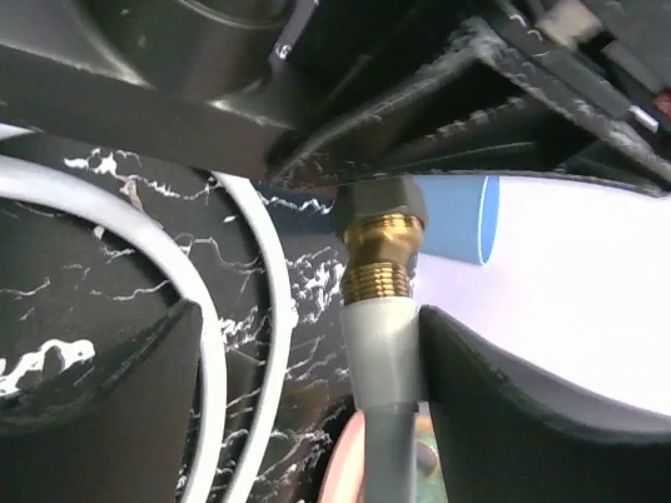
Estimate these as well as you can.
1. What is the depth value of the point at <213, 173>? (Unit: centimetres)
28.2cm
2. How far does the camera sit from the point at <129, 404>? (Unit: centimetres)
8.7cm
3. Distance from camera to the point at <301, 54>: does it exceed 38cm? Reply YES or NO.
NO
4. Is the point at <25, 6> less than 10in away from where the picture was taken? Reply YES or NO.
YES
